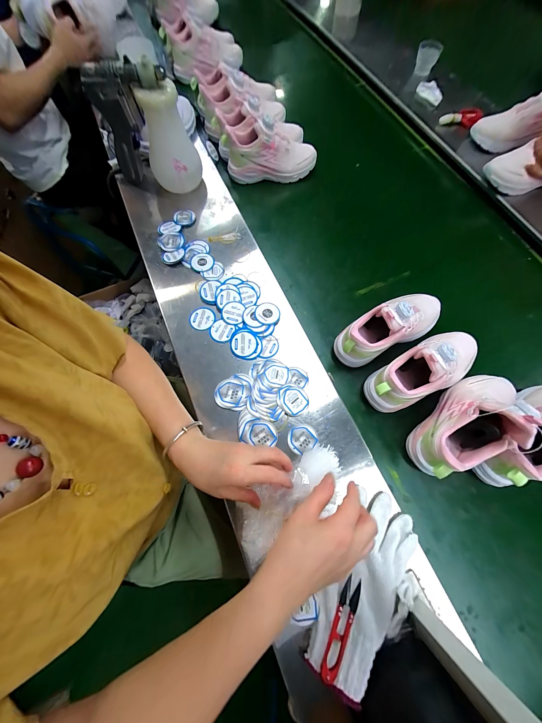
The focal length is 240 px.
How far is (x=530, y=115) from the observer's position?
0.51 metres

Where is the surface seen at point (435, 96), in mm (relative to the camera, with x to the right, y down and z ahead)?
(413, -668, 612)

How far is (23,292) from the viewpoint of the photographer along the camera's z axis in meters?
0.20

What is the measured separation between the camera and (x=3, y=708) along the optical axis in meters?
0.17

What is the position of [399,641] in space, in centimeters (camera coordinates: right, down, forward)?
(16.9, 36.8, 32.0)

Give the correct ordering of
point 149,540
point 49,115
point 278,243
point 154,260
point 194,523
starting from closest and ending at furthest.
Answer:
point 149,540, point 194,523, point 154,260, point 278,243, point 49,115

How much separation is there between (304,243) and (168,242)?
0.30 metres

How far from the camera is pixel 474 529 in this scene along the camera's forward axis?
378mm

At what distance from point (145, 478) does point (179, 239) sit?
45.6cm

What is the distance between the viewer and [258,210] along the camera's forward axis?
60.7 cm

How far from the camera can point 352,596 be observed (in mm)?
318

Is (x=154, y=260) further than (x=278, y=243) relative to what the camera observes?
No

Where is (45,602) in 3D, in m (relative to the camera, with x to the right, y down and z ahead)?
(-0.181, 0.194, 0.195)

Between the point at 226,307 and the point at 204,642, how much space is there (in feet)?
1.43

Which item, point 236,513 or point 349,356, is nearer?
point 236,513

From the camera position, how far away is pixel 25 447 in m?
0.19

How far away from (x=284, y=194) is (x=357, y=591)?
800 mm

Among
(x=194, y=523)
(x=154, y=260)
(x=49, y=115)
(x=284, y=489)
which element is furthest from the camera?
(x=49, y=115)

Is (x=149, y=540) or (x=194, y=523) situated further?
(x=194, y=523)

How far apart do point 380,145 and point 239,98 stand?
0.36 meters

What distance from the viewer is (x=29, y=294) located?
0.21 metres

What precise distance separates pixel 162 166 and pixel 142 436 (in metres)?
0.56

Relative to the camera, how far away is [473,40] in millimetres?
583
